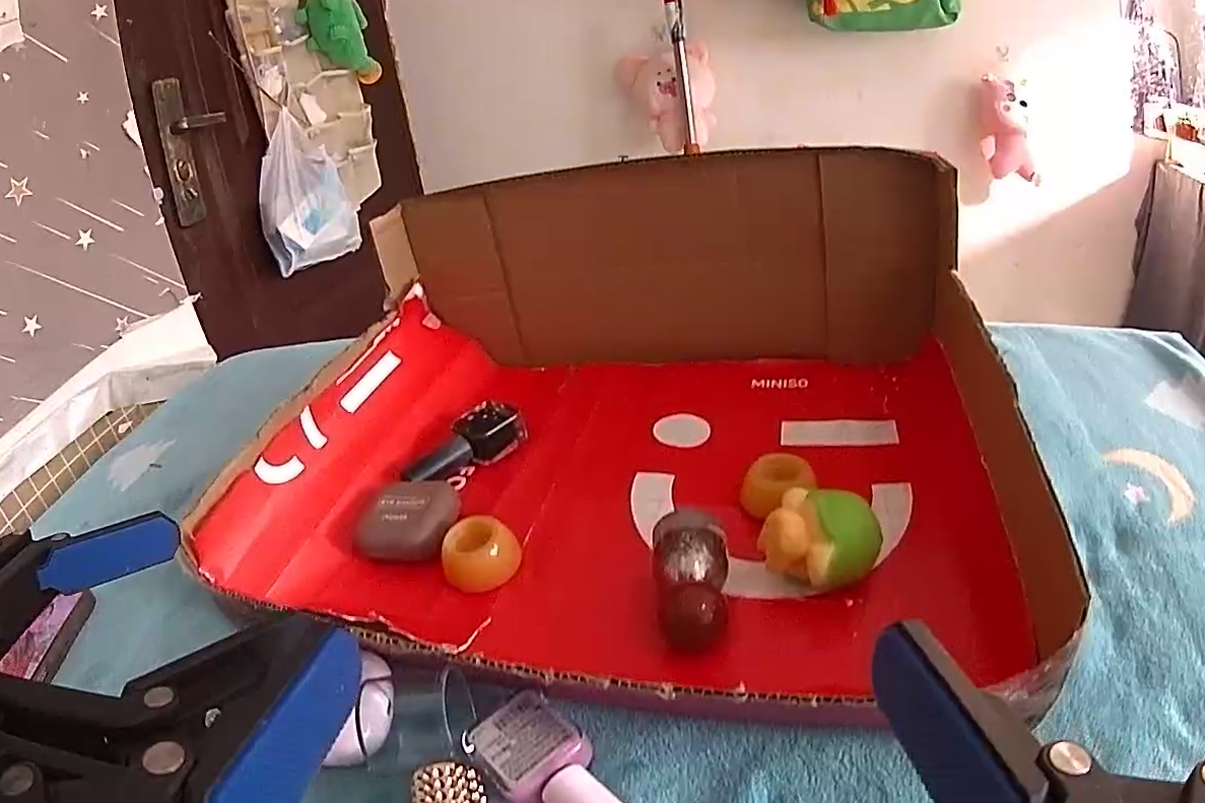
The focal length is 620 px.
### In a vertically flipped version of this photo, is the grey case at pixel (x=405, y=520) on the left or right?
left

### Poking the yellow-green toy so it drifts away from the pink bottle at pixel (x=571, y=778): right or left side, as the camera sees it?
left

